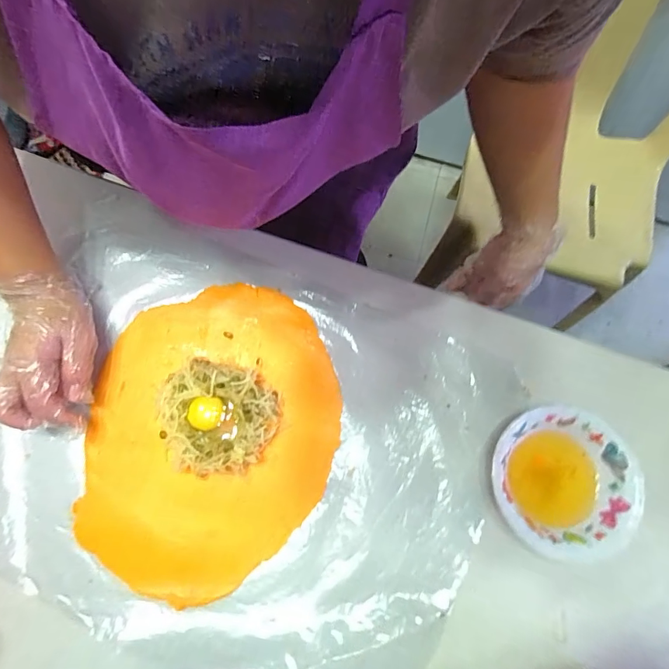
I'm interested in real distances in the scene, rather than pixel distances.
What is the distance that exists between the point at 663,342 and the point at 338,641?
1.330 meters

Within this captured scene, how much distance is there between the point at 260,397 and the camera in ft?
1.220

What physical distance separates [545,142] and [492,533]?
37.8cm

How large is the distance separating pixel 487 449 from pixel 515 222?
25.6 cm

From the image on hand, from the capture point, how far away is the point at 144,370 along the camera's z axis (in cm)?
39.7

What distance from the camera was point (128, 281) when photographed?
0.419 meters

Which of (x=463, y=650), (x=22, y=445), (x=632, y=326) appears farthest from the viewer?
(x=632, y=326)

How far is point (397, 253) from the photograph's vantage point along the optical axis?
48.61 inches

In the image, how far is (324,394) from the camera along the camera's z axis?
0.394 metres

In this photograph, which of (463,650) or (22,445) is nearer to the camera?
(463,650)

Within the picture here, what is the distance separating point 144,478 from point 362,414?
20.7cm

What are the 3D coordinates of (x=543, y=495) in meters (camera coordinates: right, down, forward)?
(0.184, 0.141, 0.360)

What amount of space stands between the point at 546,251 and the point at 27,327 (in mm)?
518

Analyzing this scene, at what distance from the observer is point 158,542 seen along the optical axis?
357 mm

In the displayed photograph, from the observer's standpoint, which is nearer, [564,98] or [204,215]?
[204,215]

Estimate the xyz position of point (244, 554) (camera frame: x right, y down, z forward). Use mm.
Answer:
(-78, 192, 358)

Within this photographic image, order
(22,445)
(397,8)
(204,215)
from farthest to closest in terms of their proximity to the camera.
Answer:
(22,445) > (204,215) > (397,8)

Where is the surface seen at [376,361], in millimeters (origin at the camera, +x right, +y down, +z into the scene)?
(42, 26, 402)

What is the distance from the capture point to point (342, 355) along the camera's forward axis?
1.330ft

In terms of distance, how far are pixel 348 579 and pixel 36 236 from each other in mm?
401

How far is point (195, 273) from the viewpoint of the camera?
420 millimetres

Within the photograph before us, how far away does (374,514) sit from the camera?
0.367 metres

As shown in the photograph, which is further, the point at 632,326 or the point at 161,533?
the point at 632,326
